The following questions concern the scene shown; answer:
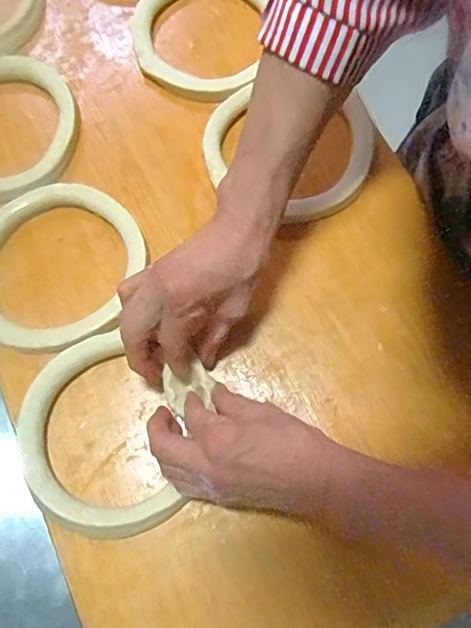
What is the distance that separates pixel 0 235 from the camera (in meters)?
0.466

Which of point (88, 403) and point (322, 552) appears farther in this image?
point (88, 403)

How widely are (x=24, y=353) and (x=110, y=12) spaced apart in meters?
0.379

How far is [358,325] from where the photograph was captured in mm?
438

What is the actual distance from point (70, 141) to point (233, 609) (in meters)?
0.425

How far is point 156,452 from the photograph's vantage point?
14.06 inches

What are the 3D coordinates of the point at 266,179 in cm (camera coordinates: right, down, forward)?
(2.1, -9.0, 35.9)

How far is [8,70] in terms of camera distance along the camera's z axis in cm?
53.4

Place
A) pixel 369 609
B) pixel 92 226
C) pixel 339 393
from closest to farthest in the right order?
pixel 369 609 < pixel 339 393 < pixel 92 226

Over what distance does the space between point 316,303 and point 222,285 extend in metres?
0.118

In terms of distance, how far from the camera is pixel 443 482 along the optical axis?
0.382m

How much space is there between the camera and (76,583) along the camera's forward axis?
378 millimetres

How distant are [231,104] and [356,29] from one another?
0.187m

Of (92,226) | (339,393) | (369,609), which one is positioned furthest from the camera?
(92,226)

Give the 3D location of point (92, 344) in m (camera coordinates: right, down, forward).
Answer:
(-0.117, 0.026, 0.424)

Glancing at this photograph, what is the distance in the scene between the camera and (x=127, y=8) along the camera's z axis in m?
0.567

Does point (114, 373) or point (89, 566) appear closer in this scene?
point (89, 566)

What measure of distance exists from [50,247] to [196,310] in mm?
204

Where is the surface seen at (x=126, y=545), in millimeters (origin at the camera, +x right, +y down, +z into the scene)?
(-83, 178, 389)

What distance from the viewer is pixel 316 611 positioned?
0.364 m

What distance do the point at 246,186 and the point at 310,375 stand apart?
0.519 ft

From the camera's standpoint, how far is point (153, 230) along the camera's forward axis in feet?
1.548

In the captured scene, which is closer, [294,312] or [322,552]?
[322,552]
